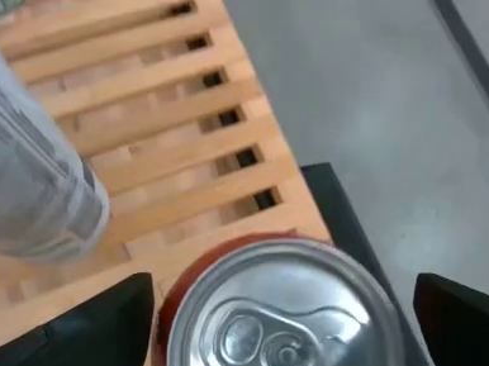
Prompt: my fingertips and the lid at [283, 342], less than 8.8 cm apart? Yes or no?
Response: Yes.

